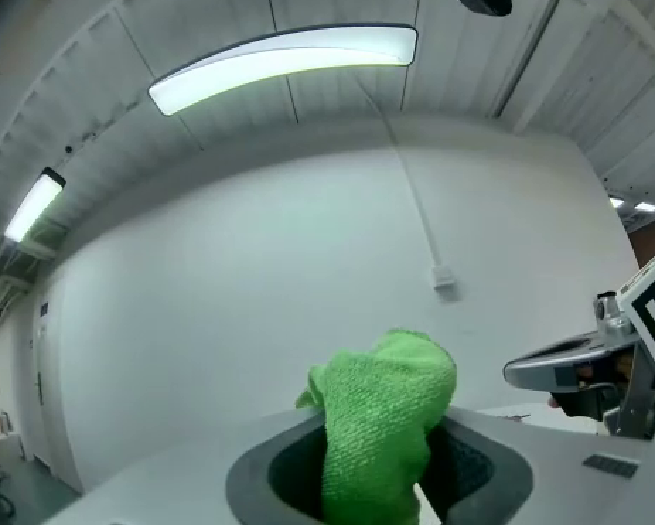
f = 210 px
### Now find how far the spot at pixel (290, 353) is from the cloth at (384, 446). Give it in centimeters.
Around 81.0 centimeters, point to point.

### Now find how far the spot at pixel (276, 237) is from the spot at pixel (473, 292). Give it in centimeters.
Around 90.9 centimeters, point to point.

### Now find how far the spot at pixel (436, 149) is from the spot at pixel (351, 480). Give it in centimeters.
Around 141.1 centimeters, point to point.

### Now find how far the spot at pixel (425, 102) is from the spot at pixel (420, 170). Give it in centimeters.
Around 61.8 centimeters, point to point.

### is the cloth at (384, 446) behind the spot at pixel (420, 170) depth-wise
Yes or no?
No

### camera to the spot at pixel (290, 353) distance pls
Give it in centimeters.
The spot at pixel (290, 353) sits about 79.8 centimeters away.

